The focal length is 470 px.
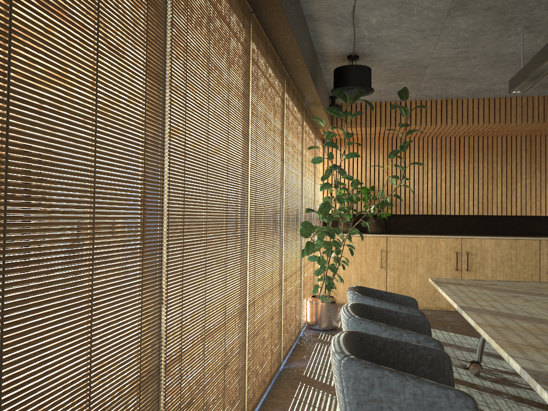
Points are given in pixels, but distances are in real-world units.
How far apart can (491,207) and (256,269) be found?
6274mm

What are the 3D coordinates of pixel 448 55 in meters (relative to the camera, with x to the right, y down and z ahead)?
(2.06, -1.78, 5.62)

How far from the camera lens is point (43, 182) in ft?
4.20

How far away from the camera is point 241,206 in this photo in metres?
3.27

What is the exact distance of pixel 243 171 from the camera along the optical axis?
3315mm

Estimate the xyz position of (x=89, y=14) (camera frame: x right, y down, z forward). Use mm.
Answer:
(-577, -598, 1486)

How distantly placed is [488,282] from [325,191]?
465cm

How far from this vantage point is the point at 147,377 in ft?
6.22

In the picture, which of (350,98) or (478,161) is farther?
(478,161)

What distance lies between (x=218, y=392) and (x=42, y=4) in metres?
2.28

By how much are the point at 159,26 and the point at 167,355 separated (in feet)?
4.62

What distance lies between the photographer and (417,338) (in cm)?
287

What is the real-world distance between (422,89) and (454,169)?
2184 mm

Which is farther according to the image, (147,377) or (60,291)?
(147,377)

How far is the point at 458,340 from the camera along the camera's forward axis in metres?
6.11

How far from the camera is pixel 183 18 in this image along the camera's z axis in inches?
88.5

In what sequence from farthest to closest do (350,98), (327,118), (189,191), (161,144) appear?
1. (327,118)
2. (350,98)
3. (189,191)
4. (161,144)

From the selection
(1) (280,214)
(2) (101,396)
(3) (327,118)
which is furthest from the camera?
(3) (327,118)

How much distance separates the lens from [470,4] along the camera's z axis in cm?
428

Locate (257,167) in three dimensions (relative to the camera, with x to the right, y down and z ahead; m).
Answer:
(-0.13, -0.30, 3.75)

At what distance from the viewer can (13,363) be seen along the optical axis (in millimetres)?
1176

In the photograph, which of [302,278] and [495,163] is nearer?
[302,278]

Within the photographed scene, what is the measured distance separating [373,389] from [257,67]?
256cm
